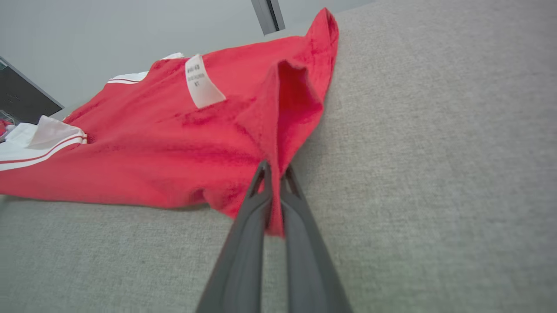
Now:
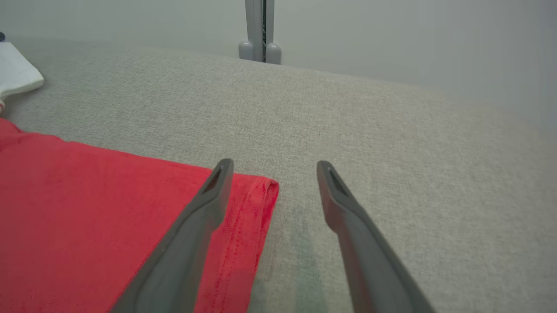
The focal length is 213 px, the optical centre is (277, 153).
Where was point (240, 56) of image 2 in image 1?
hidden
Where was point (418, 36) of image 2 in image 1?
out of view
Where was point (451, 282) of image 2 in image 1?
[502, 65]
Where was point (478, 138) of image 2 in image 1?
out of view
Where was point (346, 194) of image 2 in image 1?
on the gripper
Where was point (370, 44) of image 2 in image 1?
out of view
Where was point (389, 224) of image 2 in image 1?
[428, 53]
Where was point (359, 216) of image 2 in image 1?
on the gripper
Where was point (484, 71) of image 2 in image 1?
out of view
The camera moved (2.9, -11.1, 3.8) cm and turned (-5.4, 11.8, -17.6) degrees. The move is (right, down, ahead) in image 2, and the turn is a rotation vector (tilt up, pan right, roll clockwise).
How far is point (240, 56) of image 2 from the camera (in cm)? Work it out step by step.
Same point in image 1: hidden, so can't triangulate
Depth by eye ~ 55.9 cm
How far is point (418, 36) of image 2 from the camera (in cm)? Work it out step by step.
Same point in image 1: out of view, so can't triangulate
Depth by eye ~ 43.7 cm
